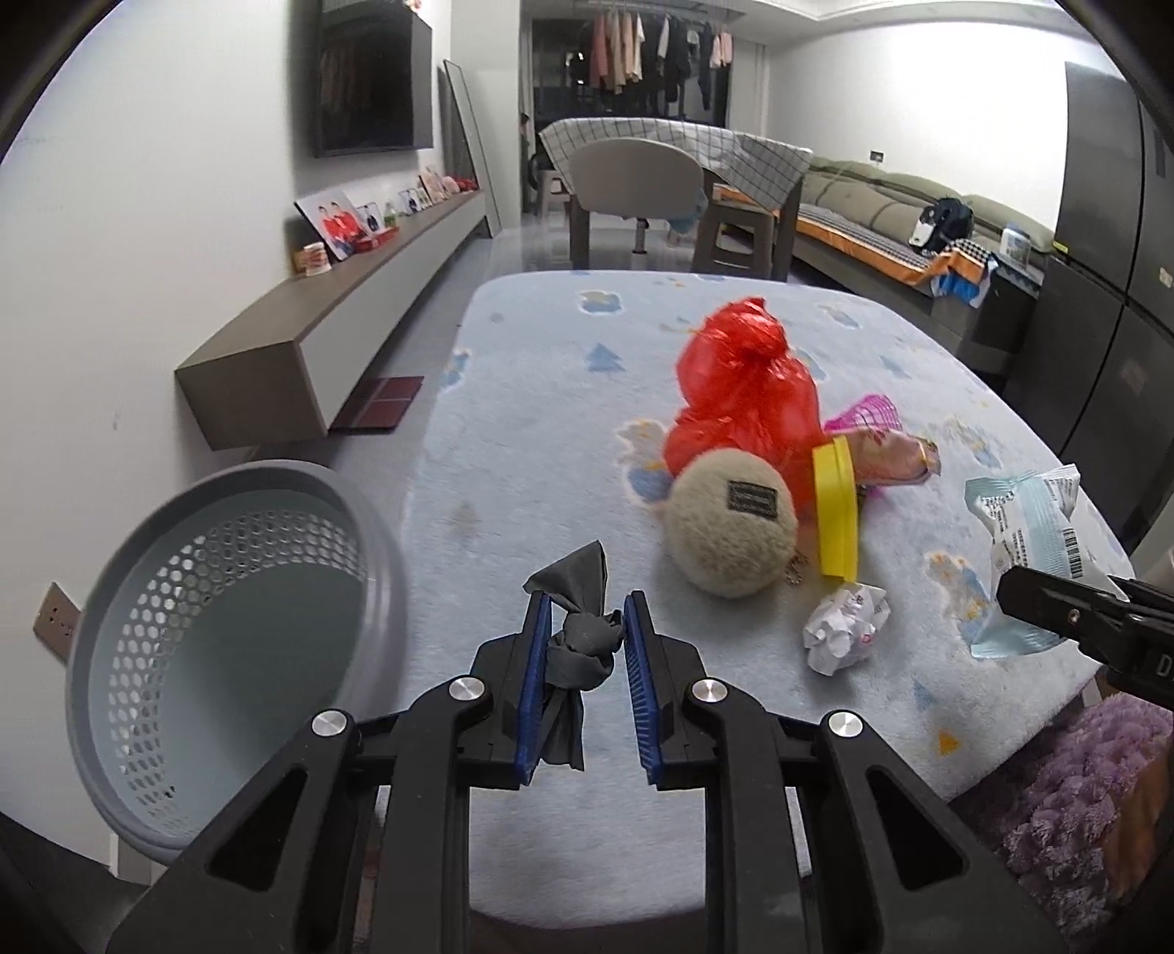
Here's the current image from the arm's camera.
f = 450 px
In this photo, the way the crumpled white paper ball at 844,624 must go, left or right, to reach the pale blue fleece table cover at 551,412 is left.
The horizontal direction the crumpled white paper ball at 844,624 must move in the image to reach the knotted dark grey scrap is left.
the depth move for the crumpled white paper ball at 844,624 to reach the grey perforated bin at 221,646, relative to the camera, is farther
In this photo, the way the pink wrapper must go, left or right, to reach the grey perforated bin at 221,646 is left.
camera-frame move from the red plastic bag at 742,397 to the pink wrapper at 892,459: 8 centimeters right, 4 centimeters down and 4 centimeters back
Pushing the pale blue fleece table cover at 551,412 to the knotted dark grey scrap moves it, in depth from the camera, closer
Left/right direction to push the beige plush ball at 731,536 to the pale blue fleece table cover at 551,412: left.
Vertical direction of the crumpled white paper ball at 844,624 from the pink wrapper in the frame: down
